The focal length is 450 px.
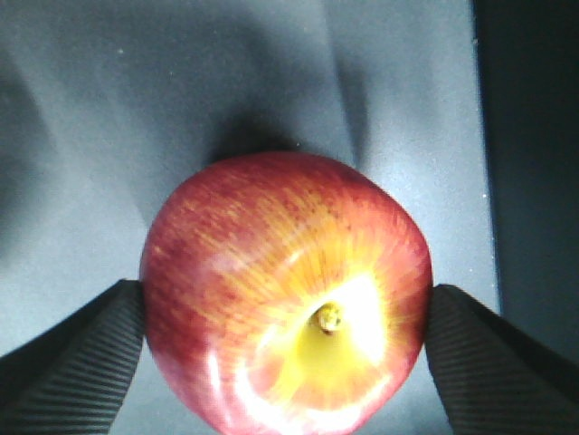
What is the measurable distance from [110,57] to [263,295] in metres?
0.10

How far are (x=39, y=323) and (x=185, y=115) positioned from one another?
10.3 centimetres

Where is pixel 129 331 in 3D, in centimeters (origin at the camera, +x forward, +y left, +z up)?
(8.8, 3.3, -2.5)

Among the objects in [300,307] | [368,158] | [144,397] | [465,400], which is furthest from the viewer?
[144,397]

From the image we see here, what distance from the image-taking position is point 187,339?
96 millimetres

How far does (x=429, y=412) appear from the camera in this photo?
0.21 metres

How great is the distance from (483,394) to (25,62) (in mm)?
150

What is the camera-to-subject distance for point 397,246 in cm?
10.6

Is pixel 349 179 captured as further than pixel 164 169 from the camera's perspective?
No

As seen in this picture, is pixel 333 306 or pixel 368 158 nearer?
pixel 333 306

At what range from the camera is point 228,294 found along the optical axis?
0.09 m

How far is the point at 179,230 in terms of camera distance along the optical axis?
0.329ft

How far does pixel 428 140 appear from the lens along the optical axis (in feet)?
0.52

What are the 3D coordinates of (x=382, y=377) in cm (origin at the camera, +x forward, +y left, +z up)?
(10.9, -2.1, -4.2)

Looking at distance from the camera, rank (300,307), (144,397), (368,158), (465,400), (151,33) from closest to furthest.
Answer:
1. (465,400)
2. (300,307)
3. (151,33)
4. (368,158)
5. (144,397)

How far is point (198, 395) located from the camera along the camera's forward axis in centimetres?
9.8

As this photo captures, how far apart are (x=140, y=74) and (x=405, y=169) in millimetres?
96

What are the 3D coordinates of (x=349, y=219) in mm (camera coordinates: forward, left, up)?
(99, -12, -4)

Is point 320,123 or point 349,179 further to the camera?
point 320,123

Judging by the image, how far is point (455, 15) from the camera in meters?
0.14

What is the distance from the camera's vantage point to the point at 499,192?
0.17 metres

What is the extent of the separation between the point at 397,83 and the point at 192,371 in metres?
0.11

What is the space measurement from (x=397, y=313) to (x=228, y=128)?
0.269 feet
